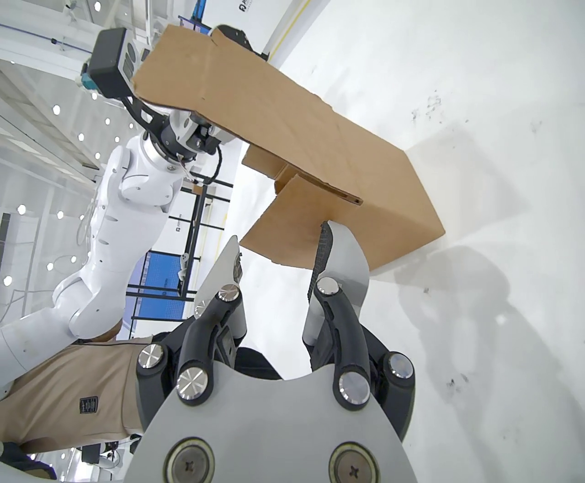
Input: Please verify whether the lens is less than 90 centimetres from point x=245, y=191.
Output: Yes
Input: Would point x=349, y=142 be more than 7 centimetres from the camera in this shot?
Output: Yes
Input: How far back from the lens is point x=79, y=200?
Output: 492.5 centimetres
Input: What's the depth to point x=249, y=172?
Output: 58.7 centimetres
